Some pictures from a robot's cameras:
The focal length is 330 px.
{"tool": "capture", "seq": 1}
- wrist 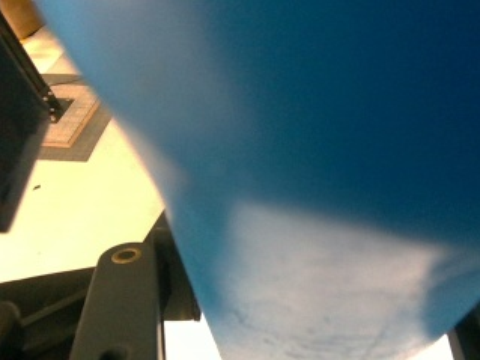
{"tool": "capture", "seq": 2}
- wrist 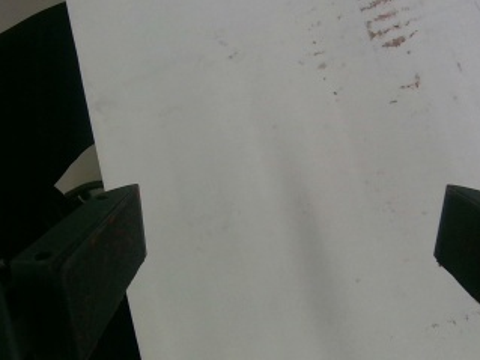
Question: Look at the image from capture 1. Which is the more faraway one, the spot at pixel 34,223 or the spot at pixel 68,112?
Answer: The spot at pixel 68,112

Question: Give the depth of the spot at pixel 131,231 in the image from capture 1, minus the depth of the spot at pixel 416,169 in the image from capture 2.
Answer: 0.91 m

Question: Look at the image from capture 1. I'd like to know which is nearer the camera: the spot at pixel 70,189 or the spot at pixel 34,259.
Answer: The spot at pixel 34,259

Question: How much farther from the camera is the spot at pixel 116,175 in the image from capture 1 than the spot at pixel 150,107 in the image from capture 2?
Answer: 1.06 m

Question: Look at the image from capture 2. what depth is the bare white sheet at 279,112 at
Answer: 0.24 m

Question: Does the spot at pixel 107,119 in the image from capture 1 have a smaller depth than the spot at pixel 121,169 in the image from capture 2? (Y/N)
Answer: N

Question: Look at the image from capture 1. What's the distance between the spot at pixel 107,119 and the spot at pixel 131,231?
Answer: 0.66 m

